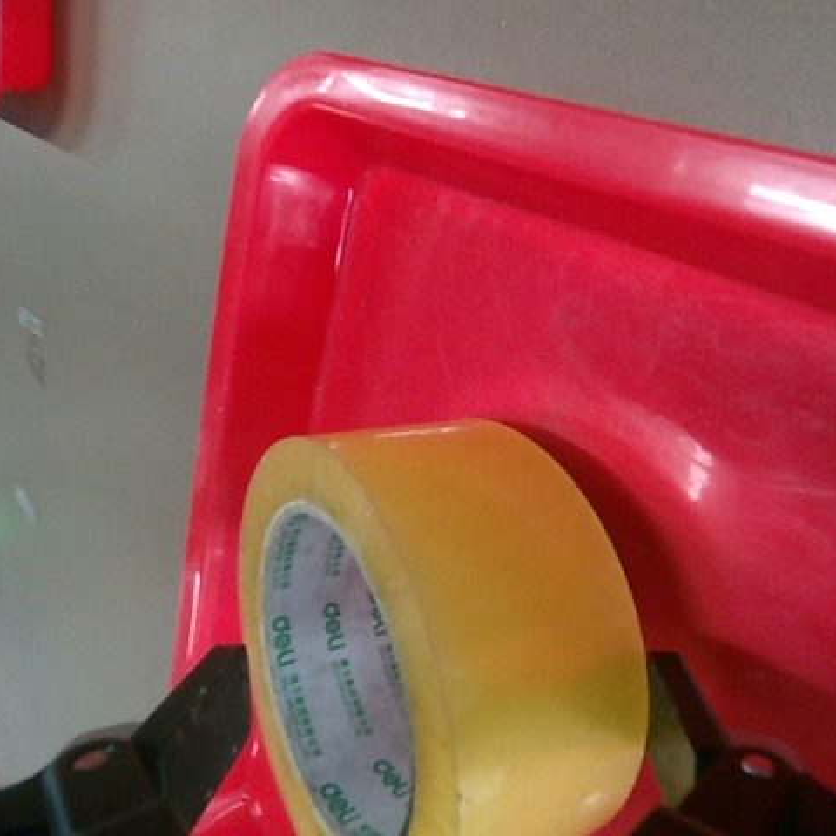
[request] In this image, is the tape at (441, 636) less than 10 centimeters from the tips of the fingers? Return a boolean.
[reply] true
